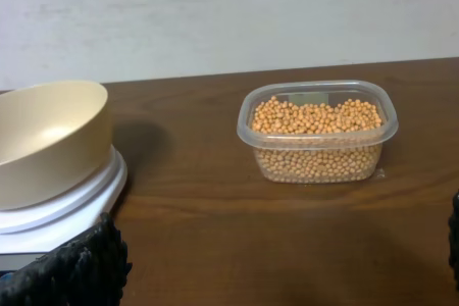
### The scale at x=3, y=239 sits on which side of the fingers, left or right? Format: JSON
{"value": "left"}

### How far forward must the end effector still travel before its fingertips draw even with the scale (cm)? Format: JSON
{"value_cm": 15.0}

